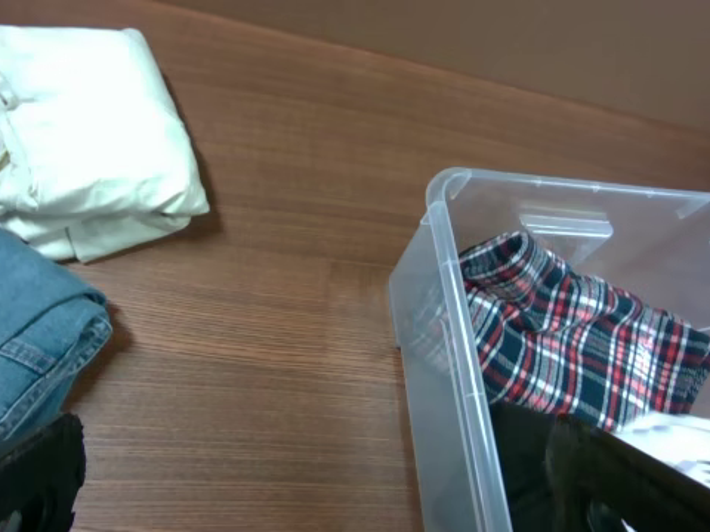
1. Is the container @ (x=661, y=241) found to the left or right of the white garment @ (x=89, y=185) in this wrist-cam image?
(A) left
(B) right
(B)
2. With respect to the plaid garment @ (x=589, y=355), is the white garment @ (x=89, y=185) on the right or the left as seen in the photo?
(A) left
(B) right
(A)
3. Relative to where the container @ (x=661, y=241) is in the frame, is the plaid garment @ (x=589, y=355) up or down?
(A) down
(B) up
(A)
4. Against the white garment @ (x=89, y=185), is the plaid garment @ (x=589, y=355) down or up in the picture?
(A) up
(B) down
(B)
